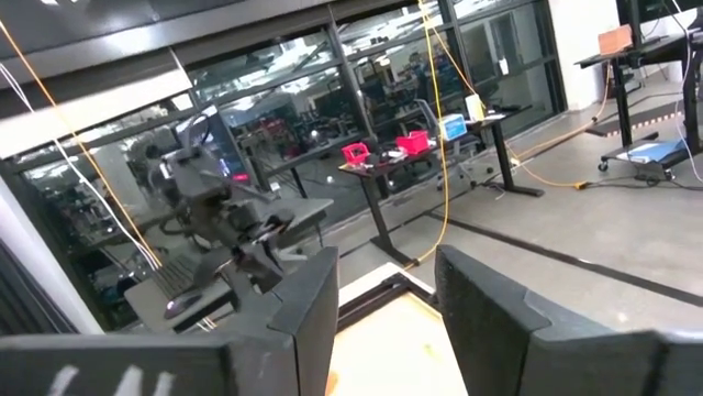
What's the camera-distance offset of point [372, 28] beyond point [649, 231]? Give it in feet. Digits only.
6
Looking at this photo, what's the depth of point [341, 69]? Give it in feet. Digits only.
13
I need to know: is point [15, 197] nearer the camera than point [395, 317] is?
no
